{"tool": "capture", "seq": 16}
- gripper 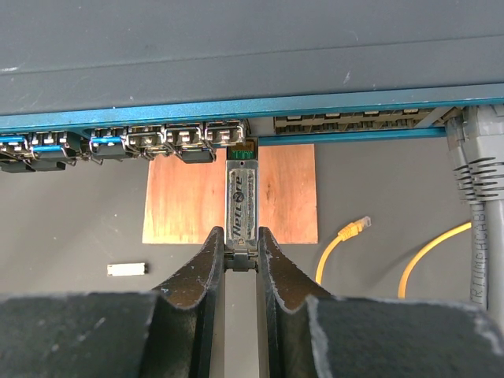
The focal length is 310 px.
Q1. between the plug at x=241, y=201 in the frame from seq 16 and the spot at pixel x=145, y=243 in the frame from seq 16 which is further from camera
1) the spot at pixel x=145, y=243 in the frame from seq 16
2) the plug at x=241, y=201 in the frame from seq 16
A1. 1

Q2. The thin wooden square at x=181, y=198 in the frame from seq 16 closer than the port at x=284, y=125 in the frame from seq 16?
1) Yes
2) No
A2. 2

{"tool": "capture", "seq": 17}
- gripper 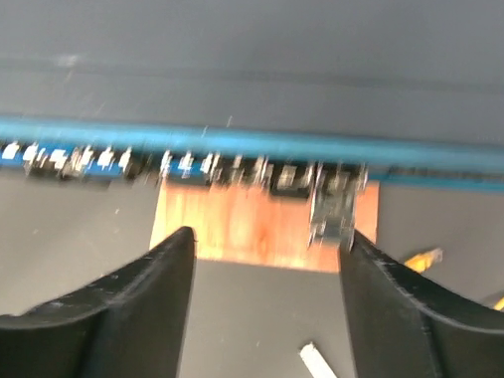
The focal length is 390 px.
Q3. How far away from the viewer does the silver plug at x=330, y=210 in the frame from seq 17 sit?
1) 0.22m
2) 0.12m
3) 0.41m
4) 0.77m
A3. 2

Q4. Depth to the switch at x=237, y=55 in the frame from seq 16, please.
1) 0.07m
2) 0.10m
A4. 2

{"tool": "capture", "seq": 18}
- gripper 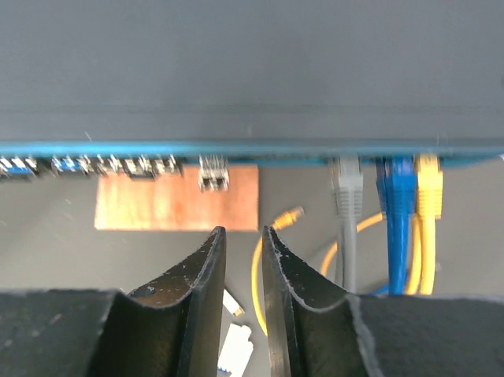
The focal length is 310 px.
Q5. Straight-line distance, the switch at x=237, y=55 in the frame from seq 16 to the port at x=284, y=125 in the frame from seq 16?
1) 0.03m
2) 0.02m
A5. 1

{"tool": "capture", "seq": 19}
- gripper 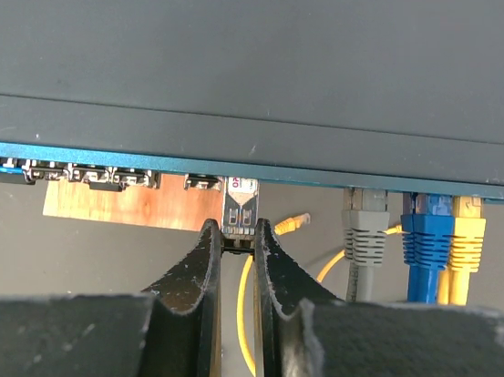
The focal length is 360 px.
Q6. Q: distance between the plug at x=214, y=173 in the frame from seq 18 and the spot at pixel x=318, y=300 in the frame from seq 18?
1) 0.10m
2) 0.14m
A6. 1

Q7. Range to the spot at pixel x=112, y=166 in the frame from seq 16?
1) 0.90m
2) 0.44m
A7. 2

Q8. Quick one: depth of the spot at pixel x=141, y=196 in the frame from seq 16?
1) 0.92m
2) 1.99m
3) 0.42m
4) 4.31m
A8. 3

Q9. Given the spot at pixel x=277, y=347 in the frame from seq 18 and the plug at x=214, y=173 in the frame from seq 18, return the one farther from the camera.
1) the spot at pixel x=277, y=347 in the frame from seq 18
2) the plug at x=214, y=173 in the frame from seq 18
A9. 2

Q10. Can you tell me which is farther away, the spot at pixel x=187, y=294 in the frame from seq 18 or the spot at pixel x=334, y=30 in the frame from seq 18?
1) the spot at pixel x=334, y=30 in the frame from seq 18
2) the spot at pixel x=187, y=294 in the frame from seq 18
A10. 1

